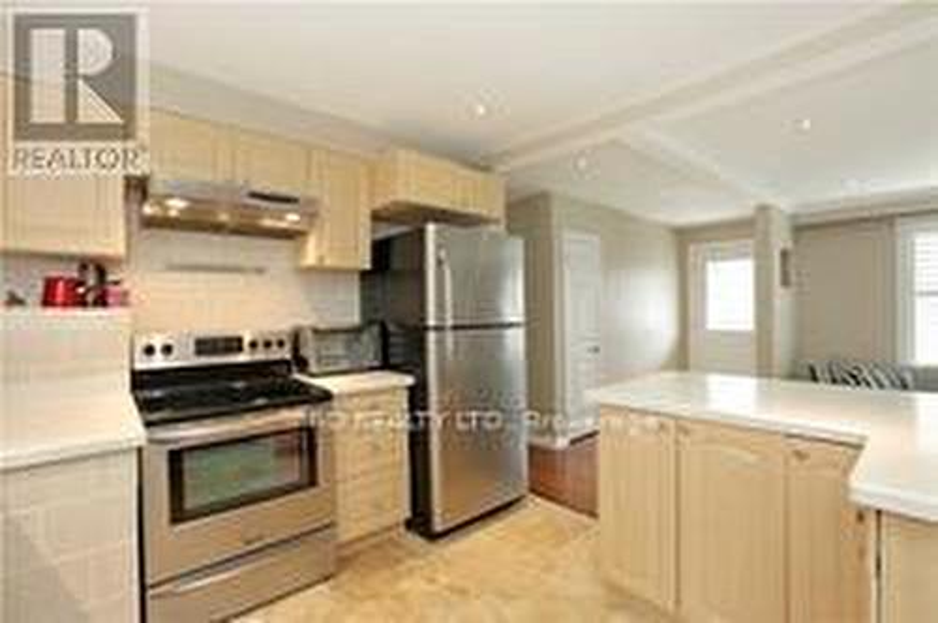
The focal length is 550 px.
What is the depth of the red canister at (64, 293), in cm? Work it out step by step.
Edge pixels: (41, 295), (83, 295)
Real size: about 17.0 cm
Apparent size = 83 - 41 = 42 px
Distance = focal length * real size / apparent size = 550 * 17.0 / 42 = 222.6 cm
